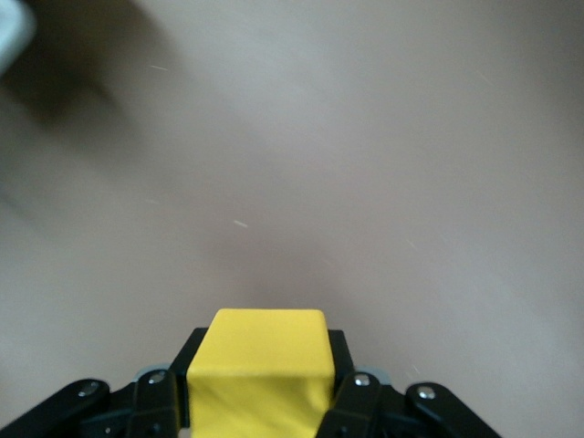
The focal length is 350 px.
Input: Which is at less depth: the surface at (560, 151) or the yellow block at (260, 374)?
Output: The yellow block at (260, 374)
Input: Distance of the yellow block at (260, 374) relative to the surface at (498, 299)? (Unit: cm) Round it. Spell it out.
Output: Thirty-seven centimetres
Input: What distance is the surface at (22, 269) from the camera at? (Unit: cm) Round it. Spell it out.
Output: Forty-one centimetres
Input: Tell me how far it is between the surface at (524, 214) and the surface at (560, 151). (Unit: cm) Round it. Spell it out.
Output: Eight centimetres
Input: Need depth of the surface at (30, 307) from the camera. (Unit: cm) Round it. Spell it out.
Output: Forty-two centimetres
